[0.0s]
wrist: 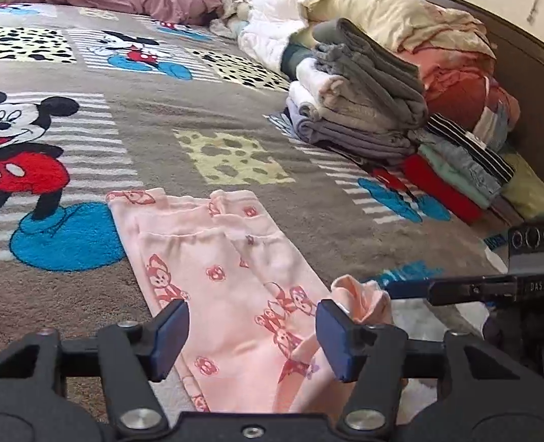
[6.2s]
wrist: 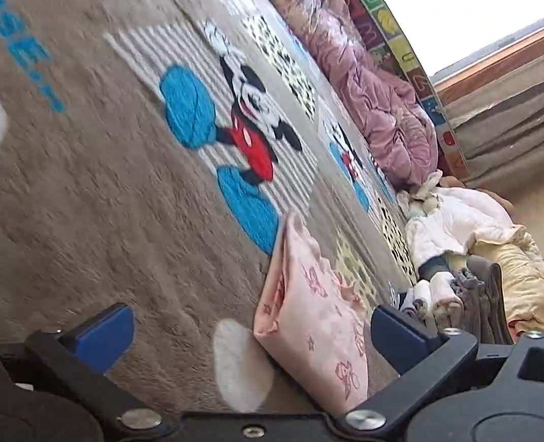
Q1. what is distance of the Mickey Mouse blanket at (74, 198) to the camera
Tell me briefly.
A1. 0.191 m or so.

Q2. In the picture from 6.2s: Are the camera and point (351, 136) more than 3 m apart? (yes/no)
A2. No.

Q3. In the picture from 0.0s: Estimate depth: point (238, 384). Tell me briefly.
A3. 0.235 m from the camera.

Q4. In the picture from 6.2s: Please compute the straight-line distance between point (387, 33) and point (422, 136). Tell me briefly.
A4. Looks like 0.536 m.

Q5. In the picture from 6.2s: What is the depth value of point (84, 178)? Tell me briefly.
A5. 0.203 m, roughly.

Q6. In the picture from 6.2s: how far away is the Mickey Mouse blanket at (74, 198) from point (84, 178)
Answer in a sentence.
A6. It comes to 0.018 m.

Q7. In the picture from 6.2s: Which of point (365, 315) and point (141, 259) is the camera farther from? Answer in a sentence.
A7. Point (365, 315) is farther.

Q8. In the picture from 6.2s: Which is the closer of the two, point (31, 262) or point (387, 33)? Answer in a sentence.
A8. Point (31, 262) is closer.

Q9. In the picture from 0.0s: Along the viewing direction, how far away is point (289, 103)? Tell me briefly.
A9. Somewhere near 0.768 m.

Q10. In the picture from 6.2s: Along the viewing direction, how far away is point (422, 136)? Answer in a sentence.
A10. It's about 1.635 m away.

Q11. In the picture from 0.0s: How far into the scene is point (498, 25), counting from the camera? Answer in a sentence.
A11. It's roughly 1.101 m from the lens.

